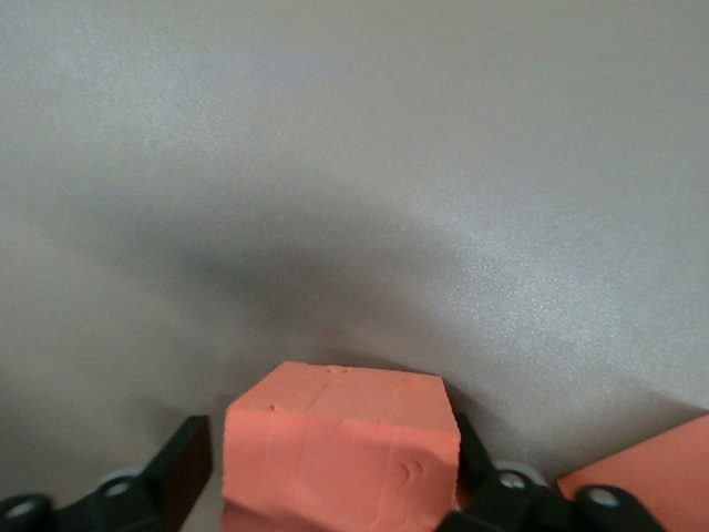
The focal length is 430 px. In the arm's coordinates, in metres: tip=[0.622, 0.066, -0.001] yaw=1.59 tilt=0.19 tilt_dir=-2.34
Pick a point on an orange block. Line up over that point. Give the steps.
Orange block: at (336, 449)
Going straight down, the gripper lands at: (328, 423)
Offset right in the picture: about 0.012 m
Offset up in the picture: about 0.013 m, after correcting for the viewing angle (in raw pixels, the point is below the landing spot)
Picture right, in the arm's axes = (cos(yaw), sin(yaw)) = (cos(1.59), sin(1.59)) = (-0.019, 1.000)
Picture up, in the arm's axes = (-sin(yaw), cos(yaw)) = (-1.000, -0.019)
Move = offset right * picture right + offset up * picture up = 0.012 * (-0.019, 1.000) + 0.013 * (-1.000, -0.019) = (-0.013, 0.012) m
New position = tip + move = (0.622, 0.066) + (-0.013, 0.012) = (0.609, 0.078) m
Length of the move = sqrt((-0.013)^2 + 0.012^2) = 0.018 m
Lined up already (within 0.02 m)? 0.018 < 0.02, so yes
